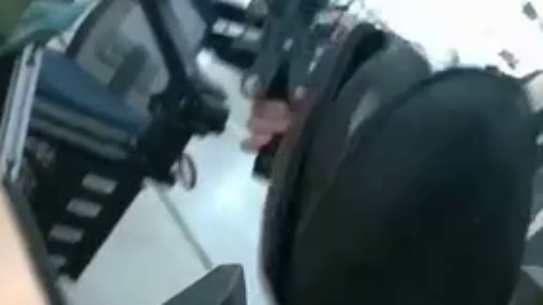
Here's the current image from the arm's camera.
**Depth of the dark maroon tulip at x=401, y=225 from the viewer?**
10.1 centimetres or so.

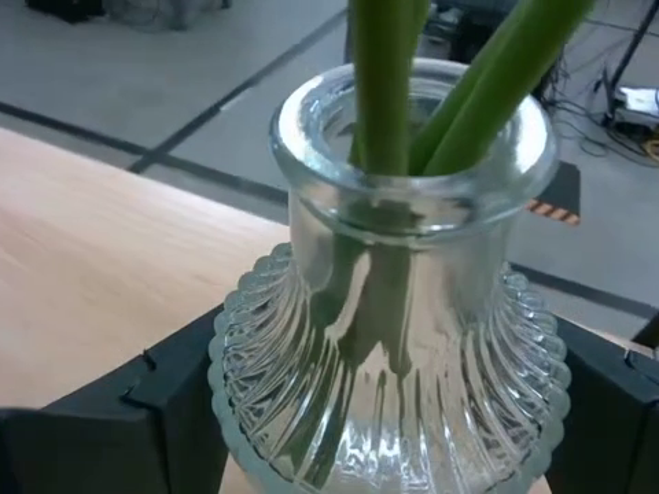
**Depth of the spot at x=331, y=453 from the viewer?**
6.9 centimetres or so.

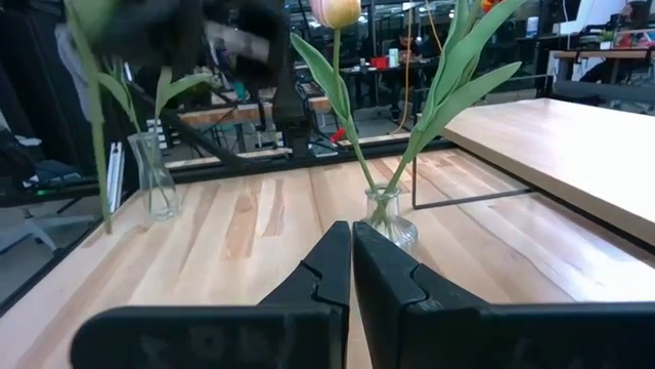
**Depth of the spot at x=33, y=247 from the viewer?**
217.2 centimetres or so.

